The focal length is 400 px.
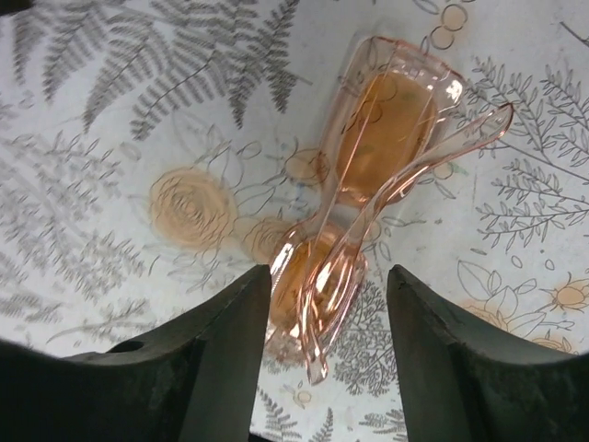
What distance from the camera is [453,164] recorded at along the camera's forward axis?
0.537ft

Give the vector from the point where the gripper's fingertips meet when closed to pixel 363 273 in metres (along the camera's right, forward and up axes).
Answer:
(0.020, 0.037, -0.005)

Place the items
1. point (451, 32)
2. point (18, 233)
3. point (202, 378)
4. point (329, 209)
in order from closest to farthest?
1. point (202, 378)
2. point (451, 32)
3. point (329, 209)
4. point (18, 233)

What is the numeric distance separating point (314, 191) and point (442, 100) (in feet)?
0.212

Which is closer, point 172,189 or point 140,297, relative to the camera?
point 172,189

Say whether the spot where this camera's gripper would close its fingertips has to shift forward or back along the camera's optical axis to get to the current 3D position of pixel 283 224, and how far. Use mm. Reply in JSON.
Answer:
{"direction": "forward", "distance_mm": 34}

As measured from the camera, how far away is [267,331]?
0.203 metres

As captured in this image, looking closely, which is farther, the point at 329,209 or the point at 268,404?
the point at 268,404

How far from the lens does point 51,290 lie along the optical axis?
21.0 centimetres

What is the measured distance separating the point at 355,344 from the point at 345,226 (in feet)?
0.211

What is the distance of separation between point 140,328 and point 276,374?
0.074 metres

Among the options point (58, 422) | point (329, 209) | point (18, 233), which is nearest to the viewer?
point (58, 422)

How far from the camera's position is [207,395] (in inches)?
2.99

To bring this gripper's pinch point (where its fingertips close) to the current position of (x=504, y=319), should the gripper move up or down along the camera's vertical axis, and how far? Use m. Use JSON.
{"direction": "down", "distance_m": 0.028}

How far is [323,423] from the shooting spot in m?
0.220

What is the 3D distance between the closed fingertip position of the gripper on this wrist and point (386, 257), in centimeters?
4.5

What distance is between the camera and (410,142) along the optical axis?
0.535 feet

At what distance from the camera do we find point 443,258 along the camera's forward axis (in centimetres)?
17.8

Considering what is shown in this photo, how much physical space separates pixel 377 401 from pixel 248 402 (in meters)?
0.125

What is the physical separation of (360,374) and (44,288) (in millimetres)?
166

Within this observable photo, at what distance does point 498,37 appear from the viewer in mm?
146

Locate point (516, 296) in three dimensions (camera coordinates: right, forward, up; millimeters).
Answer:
(106, 181, -36)

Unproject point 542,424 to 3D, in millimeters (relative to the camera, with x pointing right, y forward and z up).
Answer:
(29, 43, -23)

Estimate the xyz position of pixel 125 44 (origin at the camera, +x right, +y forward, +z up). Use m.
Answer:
(-0.067, 0.165, 0.070)

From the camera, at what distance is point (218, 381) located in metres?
0.083

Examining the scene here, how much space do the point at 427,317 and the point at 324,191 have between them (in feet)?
0.307

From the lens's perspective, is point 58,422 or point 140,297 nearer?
point 58,422
